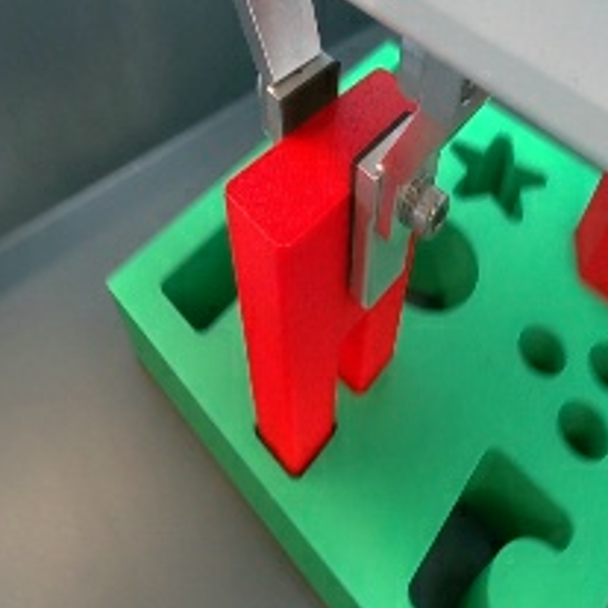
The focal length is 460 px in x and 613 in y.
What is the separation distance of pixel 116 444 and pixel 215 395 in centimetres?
7.9

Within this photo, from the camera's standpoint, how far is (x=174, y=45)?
13.16 inches

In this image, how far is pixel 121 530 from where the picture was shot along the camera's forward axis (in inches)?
8.68

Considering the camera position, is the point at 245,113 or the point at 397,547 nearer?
the point at 397,547

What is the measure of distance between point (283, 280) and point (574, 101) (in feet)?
0.247

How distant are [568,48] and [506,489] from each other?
0.165 metres

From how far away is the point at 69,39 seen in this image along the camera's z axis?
11.58 inches

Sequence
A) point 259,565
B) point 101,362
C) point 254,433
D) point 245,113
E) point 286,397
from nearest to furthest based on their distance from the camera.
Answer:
point 286,397 → point 254,433 → point 259,565 → point 101,362 → point 245,113

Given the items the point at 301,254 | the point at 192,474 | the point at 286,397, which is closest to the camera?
the point at 301,254

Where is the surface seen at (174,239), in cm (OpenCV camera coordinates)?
(-6.7, -2.5, 24.1)

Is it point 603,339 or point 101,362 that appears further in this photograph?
point 101,362

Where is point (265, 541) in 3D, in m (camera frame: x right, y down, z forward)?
(-0.018, 0.086, 0.216)

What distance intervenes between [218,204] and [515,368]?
0.533 feet

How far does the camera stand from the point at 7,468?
23.6 cm

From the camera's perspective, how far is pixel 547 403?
0.192 meters

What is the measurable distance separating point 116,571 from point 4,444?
8.6 centimetres

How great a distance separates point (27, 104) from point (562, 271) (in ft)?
1.055

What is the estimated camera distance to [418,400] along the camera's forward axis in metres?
0.195

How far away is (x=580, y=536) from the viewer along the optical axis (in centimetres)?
16.7

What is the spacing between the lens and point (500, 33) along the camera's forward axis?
0.066 m

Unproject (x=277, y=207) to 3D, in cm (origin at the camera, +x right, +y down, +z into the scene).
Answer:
(-0.7, -1.9, 12.1)

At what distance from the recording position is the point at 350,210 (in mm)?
126

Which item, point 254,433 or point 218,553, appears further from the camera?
point 218,553
